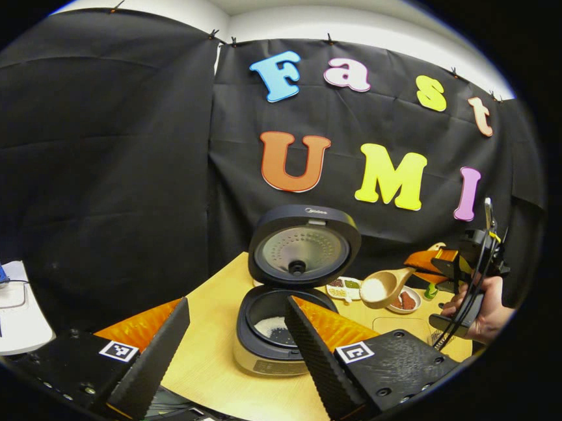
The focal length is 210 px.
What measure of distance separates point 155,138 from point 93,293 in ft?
2.517

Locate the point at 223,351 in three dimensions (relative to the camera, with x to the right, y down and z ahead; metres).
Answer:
(-0.112, 0.362, 0.351)

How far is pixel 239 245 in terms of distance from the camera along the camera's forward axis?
39.53 inches

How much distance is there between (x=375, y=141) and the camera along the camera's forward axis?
0.799 meters

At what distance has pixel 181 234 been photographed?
0.875 metres

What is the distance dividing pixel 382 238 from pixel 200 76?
1203 millimetres

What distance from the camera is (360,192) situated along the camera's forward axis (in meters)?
0.856

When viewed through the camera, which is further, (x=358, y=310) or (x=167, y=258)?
(x=167, y=258)

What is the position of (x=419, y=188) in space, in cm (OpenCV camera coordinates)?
(64.0, -11.5, 79.4)

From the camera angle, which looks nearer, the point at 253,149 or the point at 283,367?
the point at 283,367

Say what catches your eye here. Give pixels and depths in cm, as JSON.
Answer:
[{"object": "rice cooker", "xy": [278, 320], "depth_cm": 43.7}, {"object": "tabletop", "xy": [211, 360], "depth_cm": 31.7}]

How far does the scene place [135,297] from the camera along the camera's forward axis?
0.686 m

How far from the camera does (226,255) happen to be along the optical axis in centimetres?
102.7

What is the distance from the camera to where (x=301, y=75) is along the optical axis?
0.785 meters

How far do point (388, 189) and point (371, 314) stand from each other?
0.578 m

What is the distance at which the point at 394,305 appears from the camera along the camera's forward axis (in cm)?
57.4

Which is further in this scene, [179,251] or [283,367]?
[179,251]
